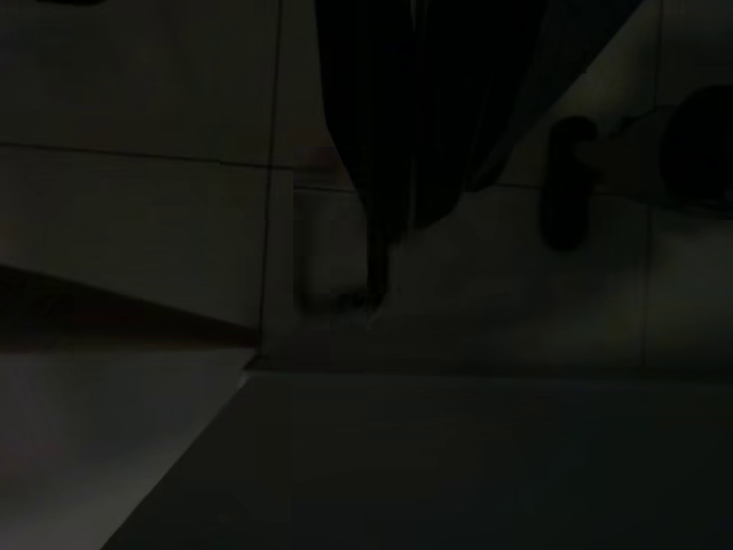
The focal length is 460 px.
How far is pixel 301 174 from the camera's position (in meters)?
0.672

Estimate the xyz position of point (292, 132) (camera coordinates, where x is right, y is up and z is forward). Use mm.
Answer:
(-108, 220, 668)

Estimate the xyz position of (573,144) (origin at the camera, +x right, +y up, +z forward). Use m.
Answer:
(0.305, 0.202, 0.665)

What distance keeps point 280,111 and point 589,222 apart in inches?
19.68

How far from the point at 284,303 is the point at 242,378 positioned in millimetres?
144

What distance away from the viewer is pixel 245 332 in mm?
660

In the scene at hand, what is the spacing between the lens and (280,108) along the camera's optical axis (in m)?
0.665

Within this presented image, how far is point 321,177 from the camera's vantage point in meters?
0.674

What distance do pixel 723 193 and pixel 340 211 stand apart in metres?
0.452

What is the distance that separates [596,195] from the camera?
27.48 inches

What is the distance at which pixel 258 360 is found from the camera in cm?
65.1

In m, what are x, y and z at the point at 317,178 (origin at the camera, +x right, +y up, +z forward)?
(-0.071, 0.154, 0.674)

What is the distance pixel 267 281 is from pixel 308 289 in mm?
62

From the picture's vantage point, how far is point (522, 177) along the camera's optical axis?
0.687 m

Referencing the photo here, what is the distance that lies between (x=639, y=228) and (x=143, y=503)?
2.465 feet

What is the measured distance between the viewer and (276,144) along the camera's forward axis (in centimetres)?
66.8

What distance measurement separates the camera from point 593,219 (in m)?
0.702
